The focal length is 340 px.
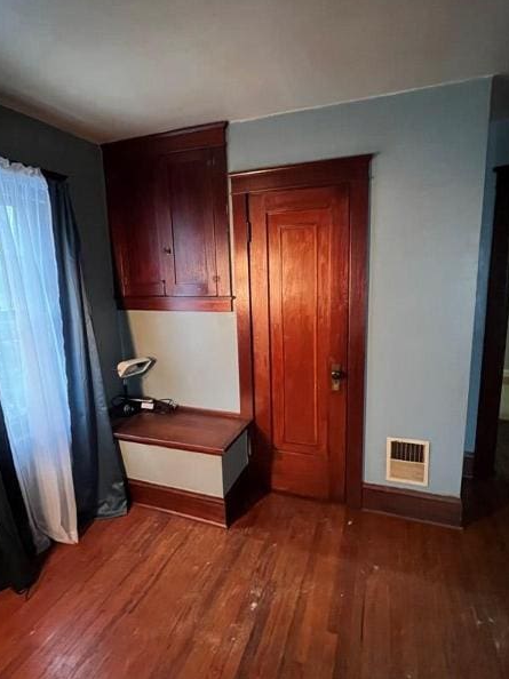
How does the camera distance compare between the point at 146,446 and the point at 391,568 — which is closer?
the point at 391,568

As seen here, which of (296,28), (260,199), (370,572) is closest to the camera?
(296,28)

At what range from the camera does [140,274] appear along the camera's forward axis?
8.24 ft

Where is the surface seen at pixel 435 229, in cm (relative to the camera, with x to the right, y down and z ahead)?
(95, -58, 179)

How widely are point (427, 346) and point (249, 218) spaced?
129 cm

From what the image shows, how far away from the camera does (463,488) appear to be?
2365 millimetres

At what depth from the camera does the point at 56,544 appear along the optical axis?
203 centimetres

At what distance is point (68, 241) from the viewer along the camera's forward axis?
2.04 metres

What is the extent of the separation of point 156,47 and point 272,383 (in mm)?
1805

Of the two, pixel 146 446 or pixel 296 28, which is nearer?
pixel 296 28

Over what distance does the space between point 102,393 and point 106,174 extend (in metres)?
1.54

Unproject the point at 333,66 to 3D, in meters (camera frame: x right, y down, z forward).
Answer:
(0.35, -1.23, 1.52)

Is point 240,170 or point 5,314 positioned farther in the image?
point 240,170

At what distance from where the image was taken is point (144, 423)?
2397mm

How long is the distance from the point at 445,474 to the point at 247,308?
1532 millimetres

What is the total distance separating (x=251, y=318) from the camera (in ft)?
7.37

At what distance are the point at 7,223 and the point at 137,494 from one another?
178cm

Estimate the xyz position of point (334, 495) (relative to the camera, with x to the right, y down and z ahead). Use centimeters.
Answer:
(52, 102, 226)

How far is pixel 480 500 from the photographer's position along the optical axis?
224 cm

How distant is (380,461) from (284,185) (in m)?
1.76

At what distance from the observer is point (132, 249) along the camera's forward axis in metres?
2.48

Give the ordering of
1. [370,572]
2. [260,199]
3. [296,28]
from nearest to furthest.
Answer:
[296,28] < [370,572] < [260,199]

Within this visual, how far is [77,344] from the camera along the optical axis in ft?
6.86
